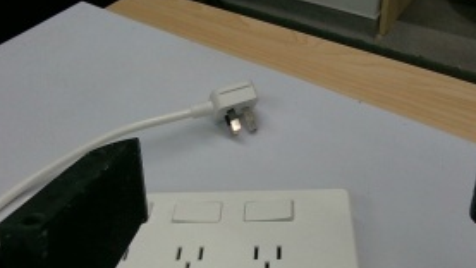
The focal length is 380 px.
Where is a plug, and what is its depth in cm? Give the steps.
Pixel: (232, 98)
Edges: (231, 86), (240, 128)
Span in the image = √((240 − 231)² + (128 − 86)²) = 43 px
Actual span ≈ 3.4 cm
Depth = focal length × actual span / span in the image = 380 × 3.4 / 43 = 30.0 cm
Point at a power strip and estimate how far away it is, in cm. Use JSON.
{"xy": [239, 261], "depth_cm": 20.4}
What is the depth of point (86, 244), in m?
0.069
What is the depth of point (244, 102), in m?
0.290
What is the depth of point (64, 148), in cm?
31.1
